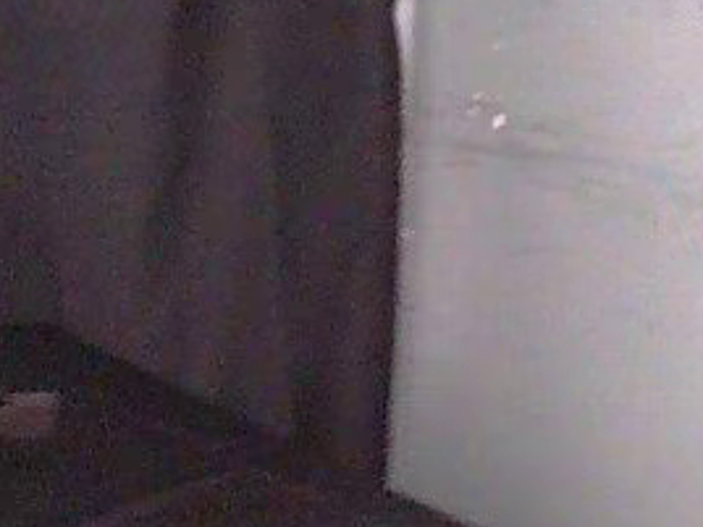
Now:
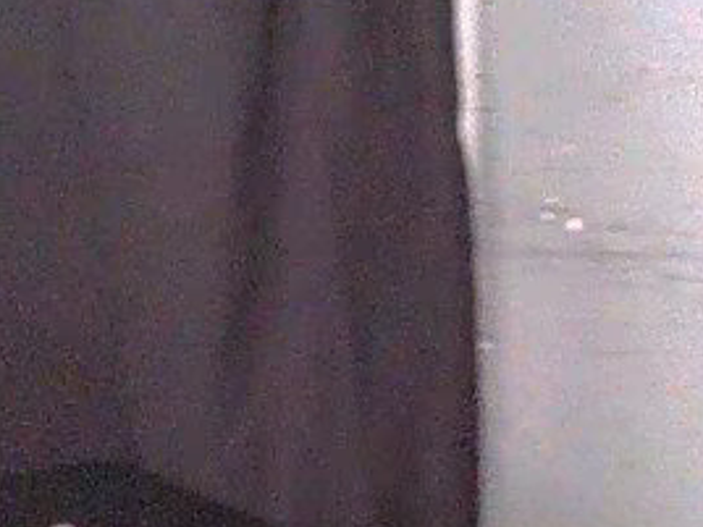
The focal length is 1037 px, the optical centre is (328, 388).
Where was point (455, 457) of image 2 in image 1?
[370, 339]
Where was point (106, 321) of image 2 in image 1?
[36, 185]
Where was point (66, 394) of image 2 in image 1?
out of view
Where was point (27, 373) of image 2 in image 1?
out of view
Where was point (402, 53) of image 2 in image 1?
out of view
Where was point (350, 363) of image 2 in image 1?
[275, 242]
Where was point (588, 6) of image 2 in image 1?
out of view
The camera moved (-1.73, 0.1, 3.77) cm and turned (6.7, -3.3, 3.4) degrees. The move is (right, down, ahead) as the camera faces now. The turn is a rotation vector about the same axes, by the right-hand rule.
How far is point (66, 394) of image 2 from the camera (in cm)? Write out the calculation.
In image 1: out of view, so can't triangulate
Depth ≈ 86.5 cm
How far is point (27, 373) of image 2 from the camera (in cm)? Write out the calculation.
In image 1: out of view, so can't triangulate
Depth ≈ 84.0 cm
